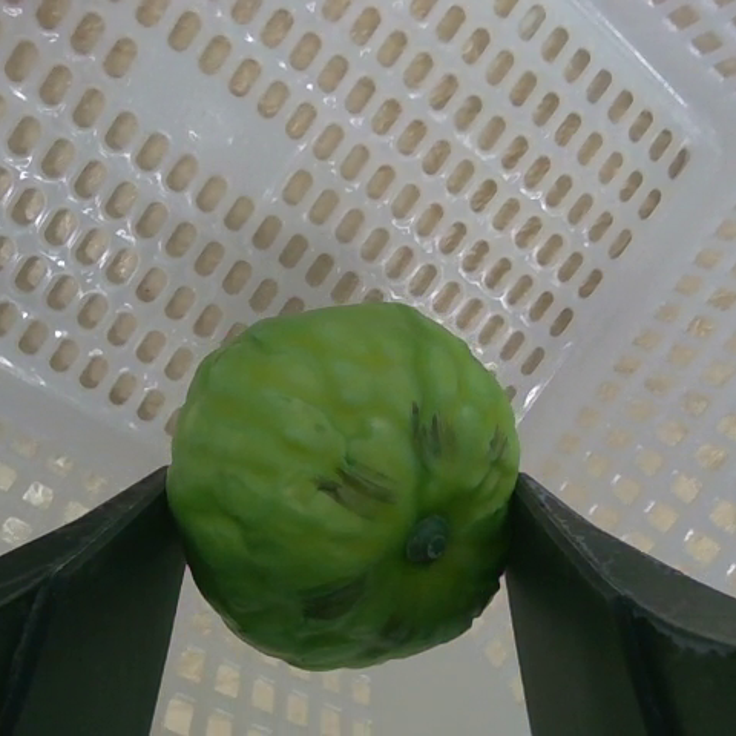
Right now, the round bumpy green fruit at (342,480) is 2 in from the gripper tips.
